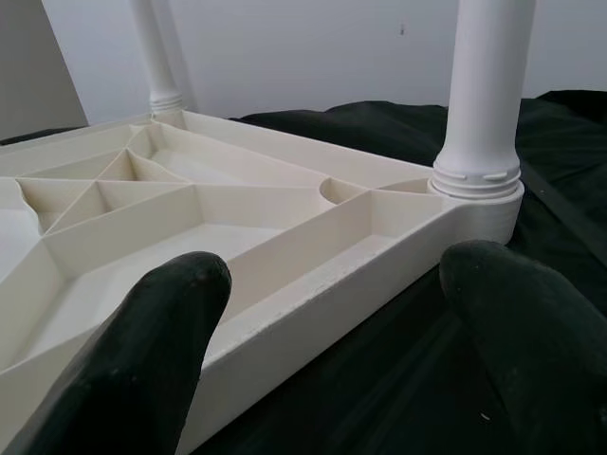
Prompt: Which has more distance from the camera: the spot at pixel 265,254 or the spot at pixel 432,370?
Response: the spot at pixel 265,254

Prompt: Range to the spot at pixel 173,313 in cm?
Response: about 6.9cm

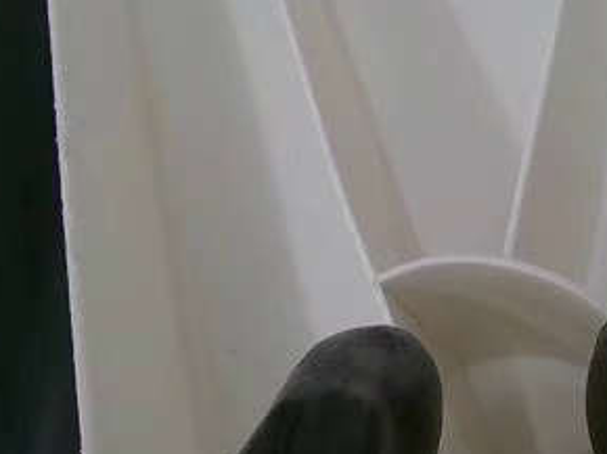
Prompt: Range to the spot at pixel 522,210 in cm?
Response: about 14.1cm

